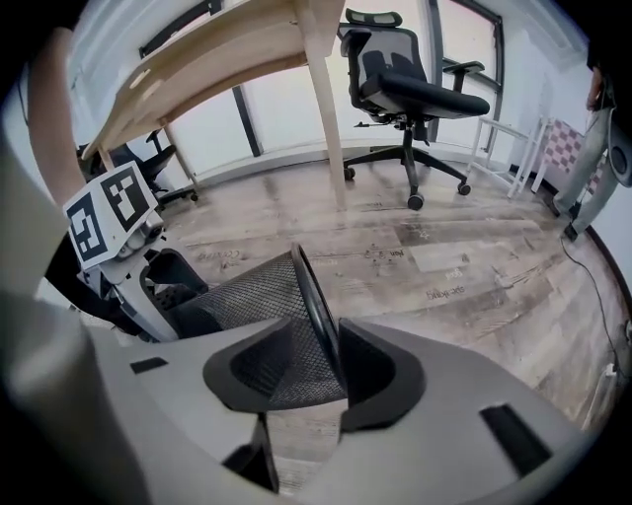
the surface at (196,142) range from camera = 105.8 centimetres
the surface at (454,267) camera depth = 33.8 centimetres
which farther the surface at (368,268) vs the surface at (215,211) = The surface at (215,211)
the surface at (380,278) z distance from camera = 36.2 centimetres
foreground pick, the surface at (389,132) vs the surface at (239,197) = The surface at (239,197)
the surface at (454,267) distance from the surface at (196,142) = 209.0 centimetres
